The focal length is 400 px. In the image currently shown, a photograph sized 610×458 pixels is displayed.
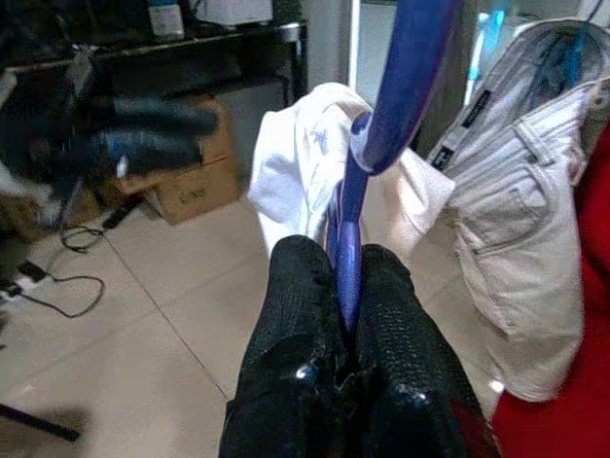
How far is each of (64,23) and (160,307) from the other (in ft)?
2.94

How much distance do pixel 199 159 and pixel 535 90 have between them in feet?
1.68

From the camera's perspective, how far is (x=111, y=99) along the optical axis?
21.2 cm

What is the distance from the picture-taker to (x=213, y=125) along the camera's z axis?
0.778 ft

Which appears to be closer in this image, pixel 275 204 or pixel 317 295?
pixel 317 295

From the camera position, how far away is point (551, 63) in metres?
0.50

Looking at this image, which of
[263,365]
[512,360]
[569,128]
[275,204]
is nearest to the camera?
[263,365]

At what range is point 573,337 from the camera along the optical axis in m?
0.47

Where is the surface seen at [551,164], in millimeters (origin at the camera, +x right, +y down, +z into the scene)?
(246, -64, 387)

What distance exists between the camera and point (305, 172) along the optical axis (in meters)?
0.14

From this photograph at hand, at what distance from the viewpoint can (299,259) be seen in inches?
3.12

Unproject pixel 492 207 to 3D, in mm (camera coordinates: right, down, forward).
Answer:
(210, -24, 435)

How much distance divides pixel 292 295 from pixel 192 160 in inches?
6.71

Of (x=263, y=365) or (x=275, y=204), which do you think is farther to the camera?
(x=275, y=204)

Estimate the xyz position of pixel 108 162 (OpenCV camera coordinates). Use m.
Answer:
(-0.102, -0.034, 0.201)

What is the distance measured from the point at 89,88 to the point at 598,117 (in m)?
0.52

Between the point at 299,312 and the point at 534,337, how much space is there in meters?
0.52

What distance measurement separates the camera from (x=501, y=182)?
42.4cm

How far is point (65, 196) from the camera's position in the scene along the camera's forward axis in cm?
20.4

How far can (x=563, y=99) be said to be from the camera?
0.39 m

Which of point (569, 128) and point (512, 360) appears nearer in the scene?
point (569, 128)

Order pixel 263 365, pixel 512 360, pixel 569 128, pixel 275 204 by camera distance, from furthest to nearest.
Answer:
pixel 512 360
pixel 569 128
pixel 275 204
pixel 263 365

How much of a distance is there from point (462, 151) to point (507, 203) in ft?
0.73
